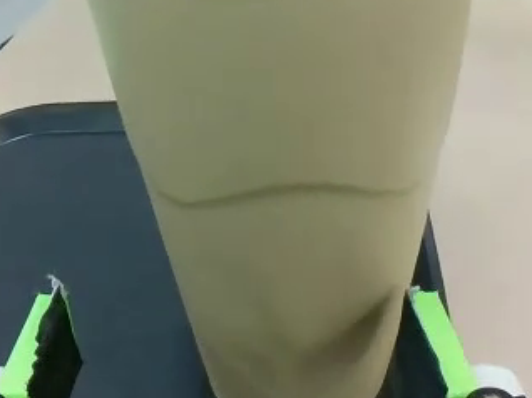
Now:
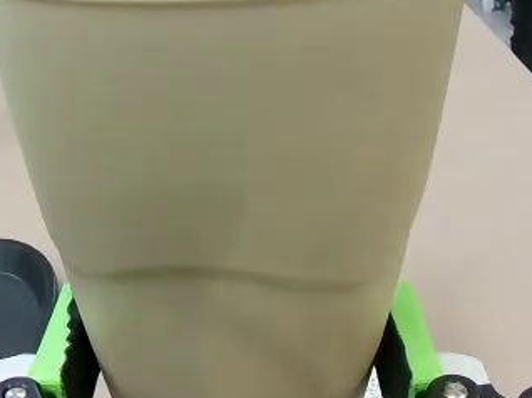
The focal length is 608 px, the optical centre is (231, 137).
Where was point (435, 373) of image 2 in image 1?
on the gripper
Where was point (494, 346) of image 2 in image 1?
out of view
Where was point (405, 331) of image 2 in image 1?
on the gripper
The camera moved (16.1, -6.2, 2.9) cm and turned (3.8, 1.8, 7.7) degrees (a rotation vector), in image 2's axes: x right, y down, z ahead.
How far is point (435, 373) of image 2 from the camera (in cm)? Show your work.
In image 1: it moves with the camera, so can't triangulate
Depth ≈ 9.9 cm
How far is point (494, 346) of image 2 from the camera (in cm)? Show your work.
In image 1: out of view, so can't triangulate
Depth ≈ 21.0 cm
